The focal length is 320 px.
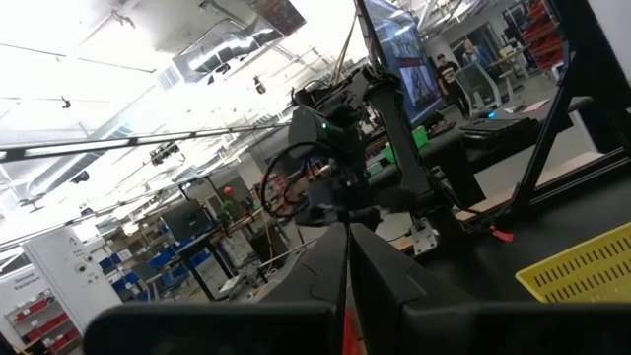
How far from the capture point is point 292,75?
4.976 metres

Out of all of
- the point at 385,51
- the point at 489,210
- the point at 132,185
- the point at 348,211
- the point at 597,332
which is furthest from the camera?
the point at 132,185

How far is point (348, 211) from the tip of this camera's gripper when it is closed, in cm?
34.0

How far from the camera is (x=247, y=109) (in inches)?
192.52

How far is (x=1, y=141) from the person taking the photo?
126.97 inches

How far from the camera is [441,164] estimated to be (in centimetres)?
98.8

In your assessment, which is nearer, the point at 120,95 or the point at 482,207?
the point at 482,207

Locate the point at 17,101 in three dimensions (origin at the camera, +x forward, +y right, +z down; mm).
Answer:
(2895, -2762, -727)

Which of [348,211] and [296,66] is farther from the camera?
[296,66]

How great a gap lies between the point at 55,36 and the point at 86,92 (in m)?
0.887

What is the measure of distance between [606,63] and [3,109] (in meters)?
4.183

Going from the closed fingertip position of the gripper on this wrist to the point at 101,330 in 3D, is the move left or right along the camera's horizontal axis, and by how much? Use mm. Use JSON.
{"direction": "left", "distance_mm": 34}

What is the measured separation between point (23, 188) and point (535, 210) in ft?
17.404

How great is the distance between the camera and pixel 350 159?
0.482 meters

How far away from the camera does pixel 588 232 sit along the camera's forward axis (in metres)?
0.500

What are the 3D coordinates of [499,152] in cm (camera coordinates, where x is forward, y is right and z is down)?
(95.4, 54.6, -8.4)

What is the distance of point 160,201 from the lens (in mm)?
4734

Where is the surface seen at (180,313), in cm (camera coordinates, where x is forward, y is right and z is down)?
(3.4, -1.5, 1.4)

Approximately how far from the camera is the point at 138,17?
2.824 m

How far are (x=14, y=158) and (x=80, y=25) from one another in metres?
1.181

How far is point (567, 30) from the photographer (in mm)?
558

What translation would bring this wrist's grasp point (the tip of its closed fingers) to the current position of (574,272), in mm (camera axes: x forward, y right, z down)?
(270, 299, 92)

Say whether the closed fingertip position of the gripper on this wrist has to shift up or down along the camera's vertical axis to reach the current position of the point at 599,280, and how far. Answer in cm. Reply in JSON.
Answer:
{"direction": "down", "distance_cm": 10.0}

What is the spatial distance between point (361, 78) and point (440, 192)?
284 millimetres

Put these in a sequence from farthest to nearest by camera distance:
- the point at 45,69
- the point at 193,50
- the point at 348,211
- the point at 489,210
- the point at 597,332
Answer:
1. the point at 193,50
2. the point at 45,69
3. the point at 489,210
4. the point at 348,211
5. the point at 597,332

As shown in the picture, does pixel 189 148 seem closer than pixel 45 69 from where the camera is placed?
No

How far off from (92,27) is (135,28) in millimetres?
358
